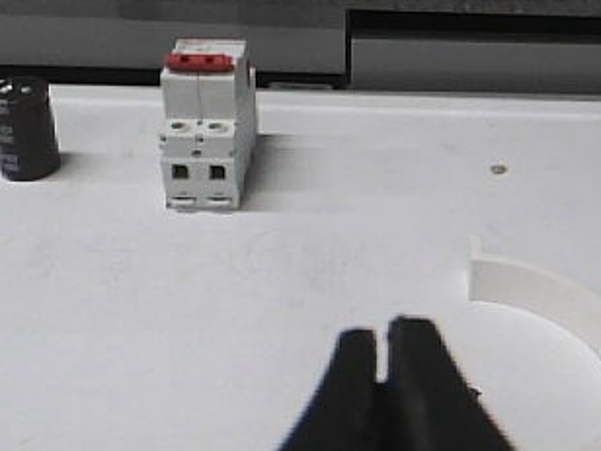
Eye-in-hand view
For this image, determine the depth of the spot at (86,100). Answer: approx. 0.580m
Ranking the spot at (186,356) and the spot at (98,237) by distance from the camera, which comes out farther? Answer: the spot at (98,237)
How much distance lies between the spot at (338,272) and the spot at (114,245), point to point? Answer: approx. 0.106m
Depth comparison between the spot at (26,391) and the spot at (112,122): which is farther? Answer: the spot at (112,122)
